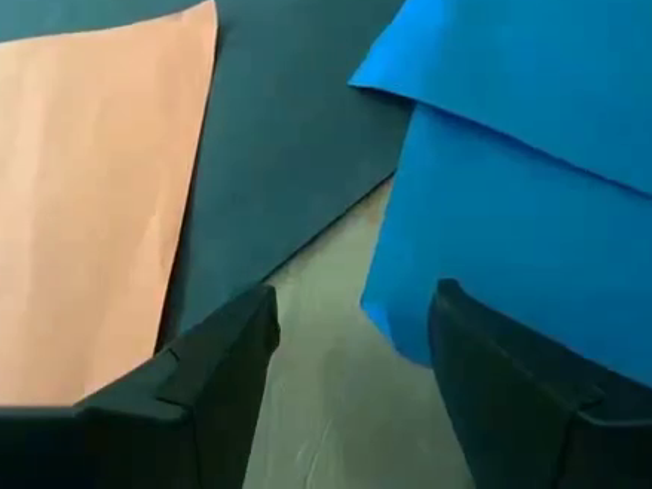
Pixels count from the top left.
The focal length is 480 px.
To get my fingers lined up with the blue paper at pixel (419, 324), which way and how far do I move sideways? Taken left-right from the claw, the blue paper at pixel (419, 324) is located 0.6 inches right.
